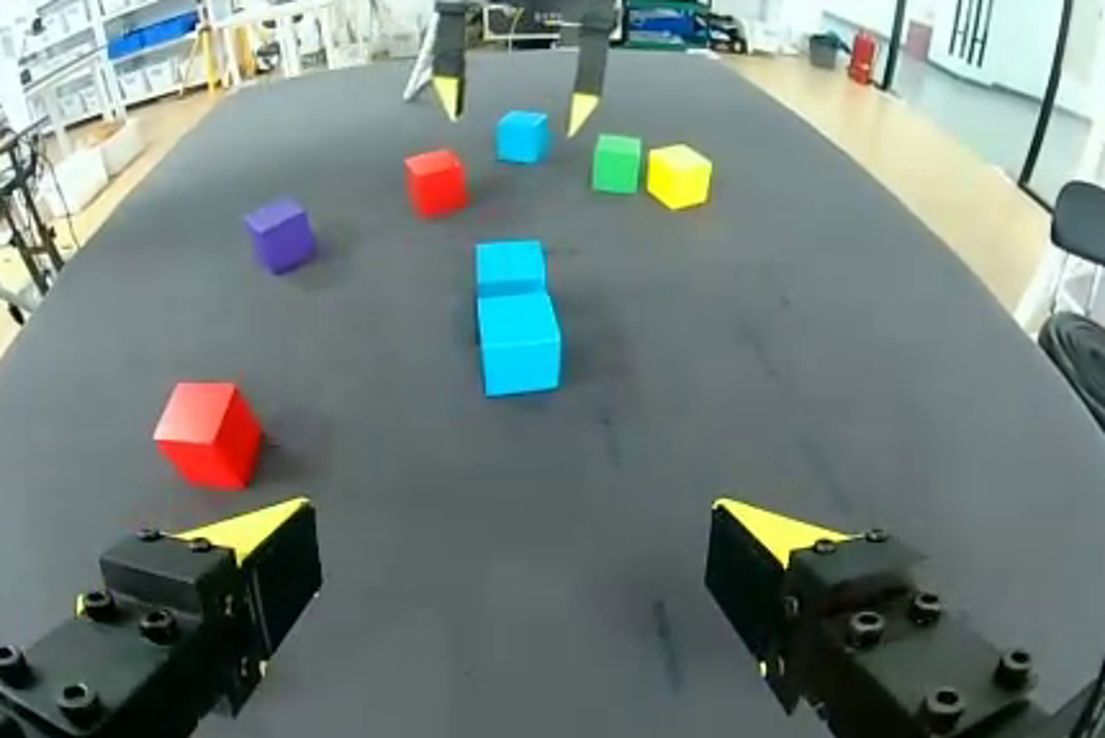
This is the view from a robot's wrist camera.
the yellow cube at (679, 171) observed depth: 32.7 cm
farther from viewpoint the red cube at (212, 428) vs the green cube at (615, 163): The green cube
the light-blue cube at (520, 330) width, estimated: 3.0 cm
